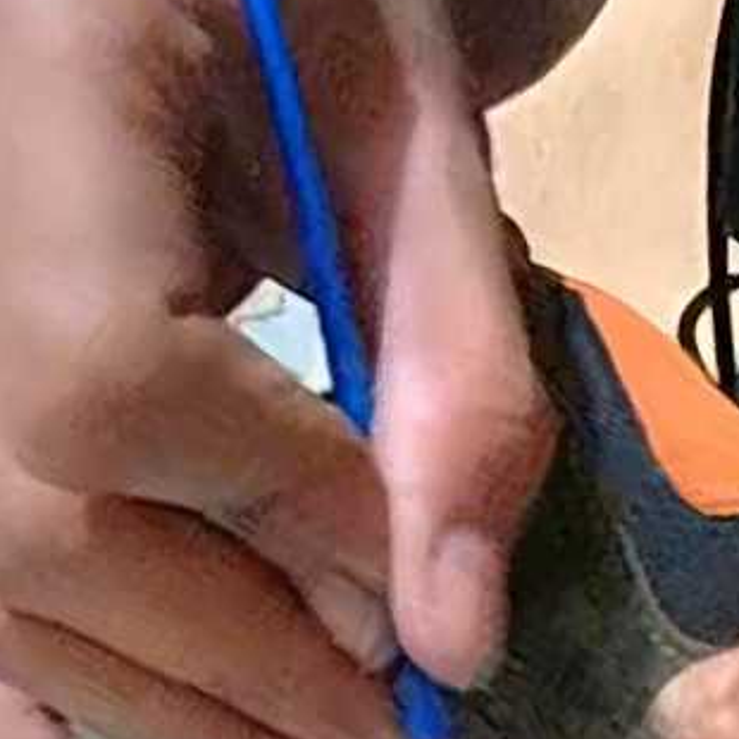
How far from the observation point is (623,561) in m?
0.17

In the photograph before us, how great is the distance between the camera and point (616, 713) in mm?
168

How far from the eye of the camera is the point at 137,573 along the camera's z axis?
152 millimetres

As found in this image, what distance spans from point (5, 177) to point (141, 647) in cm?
5.0

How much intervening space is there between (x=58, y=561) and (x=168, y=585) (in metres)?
0.01

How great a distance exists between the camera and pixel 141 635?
15.5cm

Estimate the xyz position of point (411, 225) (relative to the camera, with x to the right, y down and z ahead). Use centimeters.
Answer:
(0.5, -1.7, 17.4)

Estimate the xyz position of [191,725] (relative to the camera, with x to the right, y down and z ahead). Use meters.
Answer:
(-0.019, 0.039, 0.162)

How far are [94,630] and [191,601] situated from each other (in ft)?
0.04

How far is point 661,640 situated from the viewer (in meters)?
0.17

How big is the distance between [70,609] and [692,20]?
1.123ft

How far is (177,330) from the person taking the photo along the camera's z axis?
0.451 ft

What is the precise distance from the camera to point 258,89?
0.16 m

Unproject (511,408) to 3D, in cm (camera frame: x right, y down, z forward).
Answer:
(1.5, 0.4, 15.9)

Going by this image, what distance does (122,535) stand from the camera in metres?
0.15

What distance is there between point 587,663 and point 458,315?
1.70 inches

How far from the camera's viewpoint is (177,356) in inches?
5.42
